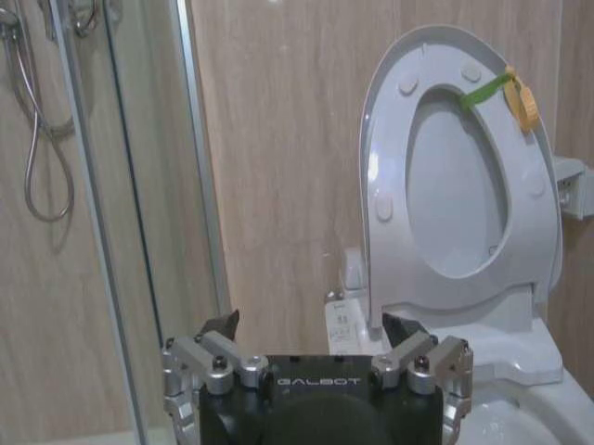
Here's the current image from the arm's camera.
range to the spot at (571, 142) = 84.5cm.
estimated depth of the spot at (474, 173) = 65.4cm.
camera proximity the spot at (443, 151) vs the spot at (359, 78) = The spot at (443, 151).
range to the spot at (231, 169) = 93.9cm.
the spot at (561, 382) range from camera = 58.4cm.
3D distance between the spot at (474, 173) and the spot at (561, 382) = 34.9cm.
